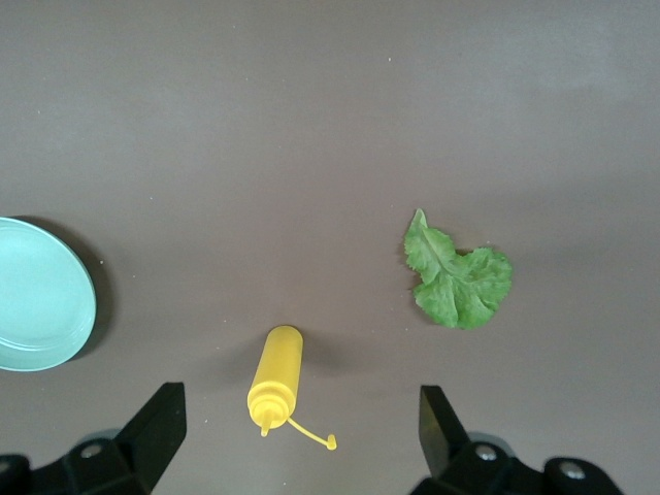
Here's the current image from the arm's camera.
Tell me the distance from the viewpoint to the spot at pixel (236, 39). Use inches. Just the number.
16.9

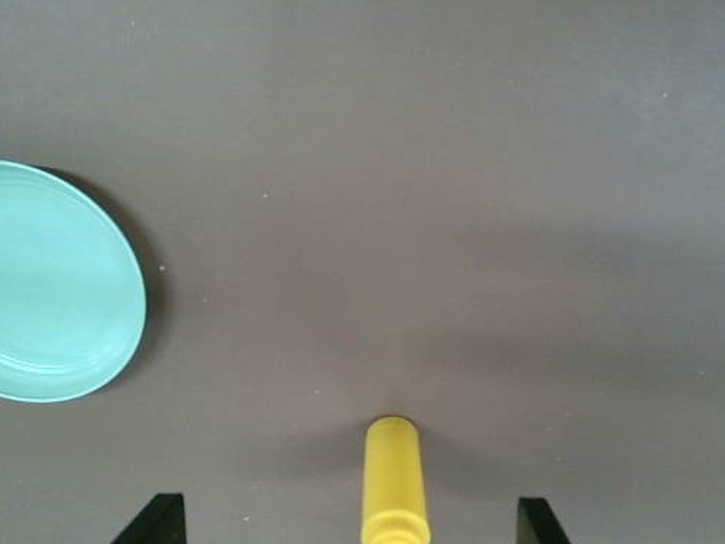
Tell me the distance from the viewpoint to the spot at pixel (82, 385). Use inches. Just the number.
18.9

